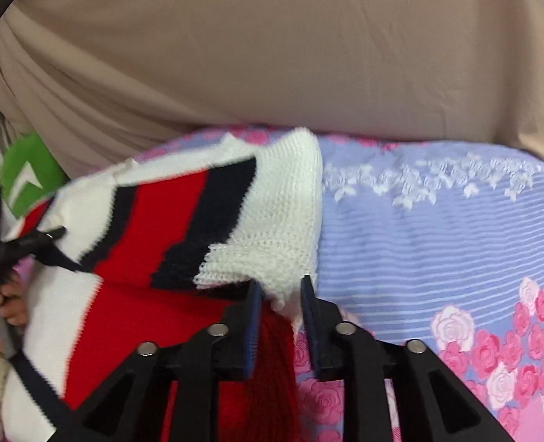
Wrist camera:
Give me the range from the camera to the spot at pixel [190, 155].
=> 30.2 cm
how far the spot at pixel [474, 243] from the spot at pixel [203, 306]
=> 22.0 cm
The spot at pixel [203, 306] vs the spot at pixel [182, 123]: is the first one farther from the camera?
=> no
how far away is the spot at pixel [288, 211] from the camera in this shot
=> 16.3 cm
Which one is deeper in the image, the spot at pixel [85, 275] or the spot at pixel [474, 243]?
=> the spot at pixel [85, 275]
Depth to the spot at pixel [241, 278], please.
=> 12.6 cm
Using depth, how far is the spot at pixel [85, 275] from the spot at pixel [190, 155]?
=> 21.0 cm
